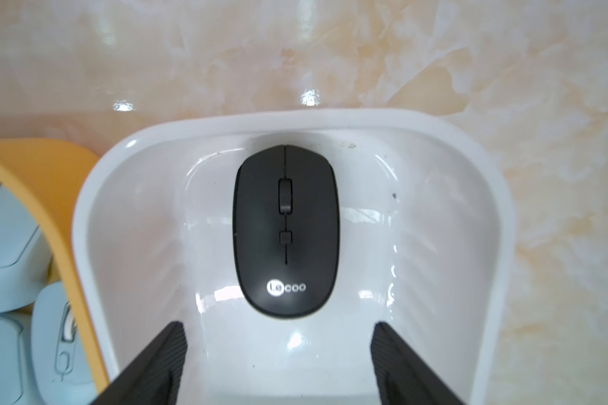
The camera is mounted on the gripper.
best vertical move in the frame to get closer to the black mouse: up
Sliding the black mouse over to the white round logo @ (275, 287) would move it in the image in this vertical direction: down.
